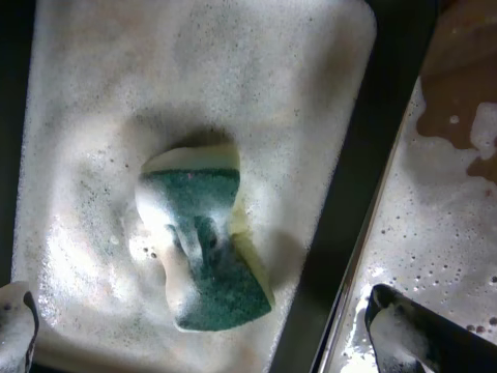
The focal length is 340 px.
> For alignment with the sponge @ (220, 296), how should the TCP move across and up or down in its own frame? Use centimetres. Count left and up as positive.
[-0.9, -5.0]
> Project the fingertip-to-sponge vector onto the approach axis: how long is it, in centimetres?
5.6
